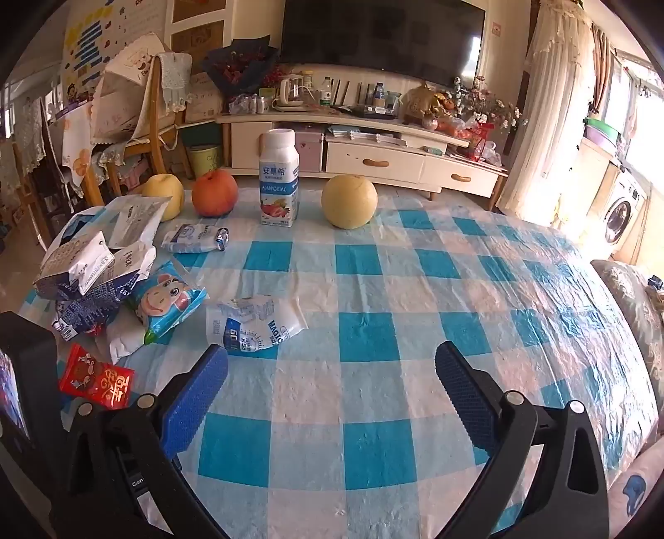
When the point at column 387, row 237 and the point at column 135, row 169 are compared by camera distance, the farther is the point at column 135, row 169.
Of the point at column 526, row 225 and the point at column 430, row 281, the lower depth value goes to the point at column 430, row 281.
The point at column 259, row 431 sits 17 cm from the camera.
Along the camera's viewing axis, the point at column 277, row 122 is 122 cm out.
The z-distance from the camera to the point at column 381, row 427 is 18 cm.
